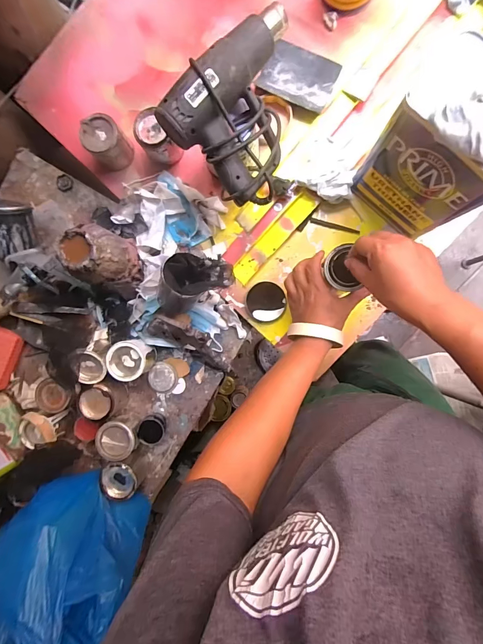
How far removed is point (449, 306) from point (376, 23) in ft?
1.885

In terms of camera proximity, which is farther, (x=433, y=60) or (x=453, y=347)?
(x=433, y=60)

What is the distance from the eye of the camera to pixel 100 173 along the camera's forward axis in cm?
63.5

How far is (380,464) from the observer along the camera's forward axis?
29.8 cm

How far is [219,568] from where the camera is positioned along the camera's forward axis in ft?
0.822

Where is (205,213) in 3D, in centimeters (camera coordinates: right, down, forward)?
(-6.8, -20.9, 61.9)

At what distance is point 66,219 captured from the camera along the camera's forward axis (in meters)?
0.639

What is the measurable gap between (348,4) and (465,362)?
64.8 centimetres

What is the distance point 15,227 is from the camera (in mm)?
543

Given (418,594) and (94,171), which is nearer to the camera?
(418,594)

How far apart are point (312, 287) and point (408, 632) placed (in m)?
0.397

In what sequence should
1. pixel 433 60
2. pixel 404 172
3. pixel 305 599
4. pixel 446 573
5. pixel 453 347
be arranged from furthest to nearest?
pixel 433 60
pixel 404 172
pixel 453 347
pixel 446 573
pixel 305 599

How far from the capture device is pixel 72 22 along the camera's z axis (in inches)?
24.77

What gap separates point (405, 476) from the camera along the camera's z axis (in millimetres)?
284

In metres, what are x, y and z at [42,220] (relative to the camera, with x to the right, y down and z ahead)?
(-0.389, -0.198, 0.629)

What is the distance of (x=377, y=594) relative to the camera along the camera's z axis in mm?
196

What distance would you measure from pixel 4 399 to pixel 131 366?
28.3 cm

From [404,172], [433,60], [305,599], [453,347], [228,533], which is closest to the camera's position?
[305,599]

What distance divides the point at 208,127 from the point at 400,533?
500 millimetres

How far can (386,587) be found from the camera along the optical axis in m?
0.202

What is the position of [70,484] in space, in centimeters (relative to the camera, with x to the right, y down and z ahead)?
(-29.9, 28.5, 56.4)

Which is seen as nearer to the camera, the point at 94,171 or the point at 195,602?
the point at 195,602

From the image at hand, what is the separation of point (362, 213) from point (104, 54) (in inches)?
23.09
